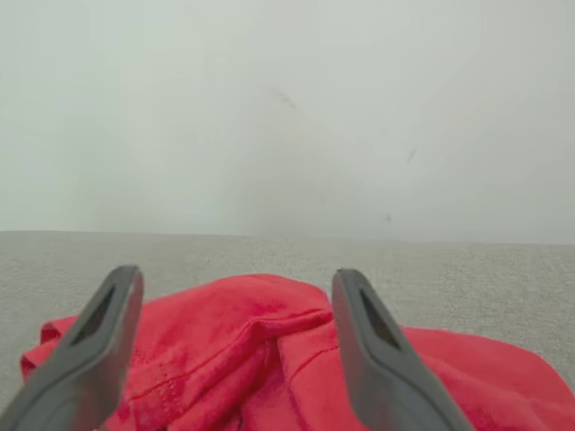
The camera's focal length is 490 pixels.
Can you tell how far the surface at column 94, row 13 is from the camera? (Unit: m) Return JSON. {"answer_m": 0.673}
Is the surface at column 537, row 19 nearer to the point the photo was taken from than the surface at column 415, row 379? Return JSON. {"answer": false}
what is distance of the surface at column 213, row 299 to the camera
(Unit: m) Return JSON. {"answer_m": 0.191}
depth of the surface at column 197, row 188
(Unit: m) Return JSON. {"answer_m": 0.737}
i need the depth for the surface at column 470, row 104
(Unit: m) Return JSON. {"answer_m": 0.587}
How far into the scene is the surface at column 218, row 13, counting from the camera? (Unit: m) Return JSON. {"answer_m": 0.627}
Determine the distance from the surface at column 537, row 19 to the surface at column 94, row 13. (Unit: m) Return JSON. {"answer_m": 0.552}
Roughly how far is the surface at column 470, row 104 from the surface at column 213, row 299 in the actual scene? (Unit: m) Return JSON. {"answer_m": 0.490}
